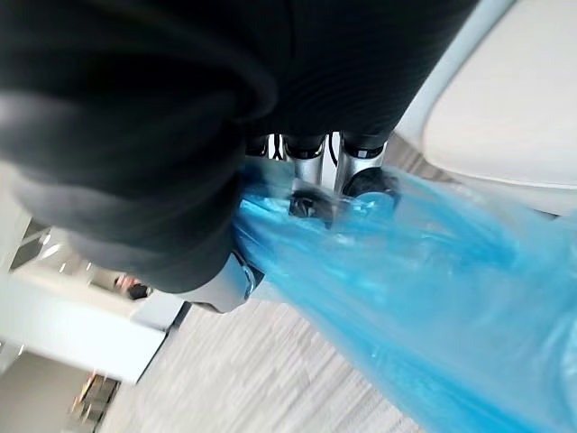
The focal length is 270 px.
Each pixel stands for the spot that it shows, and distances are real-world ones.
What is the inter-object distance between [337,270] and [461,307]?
6.7 cm

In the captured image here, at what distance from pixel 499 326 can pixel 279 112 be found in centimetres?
17.5

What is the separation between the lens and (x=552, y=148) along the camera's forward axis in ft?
1.112

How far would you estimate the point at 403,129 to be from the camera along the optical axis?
689 millimetres

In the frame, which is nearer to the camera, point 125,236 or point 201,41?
point 201,41

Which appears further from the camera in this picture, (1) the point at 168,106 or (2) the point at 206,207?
(2) the point at 206,207

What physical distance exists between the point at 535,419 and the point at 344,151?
16.6 centimetres

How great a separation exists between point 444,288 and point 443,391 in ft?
0.156

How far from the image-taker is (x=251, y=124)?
0.069 meters

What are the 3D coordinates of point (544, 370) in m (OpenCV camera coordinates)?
(0.149, 0.080, 0.149)

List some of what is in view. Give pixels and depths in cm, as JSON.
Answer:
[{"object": "bag", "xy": [434, 299], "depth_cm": 13.9}]

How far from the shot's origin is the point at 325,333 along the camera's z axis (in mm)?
139

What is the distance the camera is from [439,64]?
616mm

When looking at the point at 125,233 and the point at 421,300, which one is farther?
the point at 421,300

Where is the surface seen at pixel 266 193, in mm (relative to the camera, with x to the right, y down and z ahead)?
(-5, -13, 104)

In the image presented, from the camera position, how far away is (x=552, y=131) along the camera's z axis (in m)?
0.337

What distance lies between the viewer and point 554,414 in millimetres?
134

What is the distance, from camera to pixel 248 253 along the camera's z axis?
113 mm
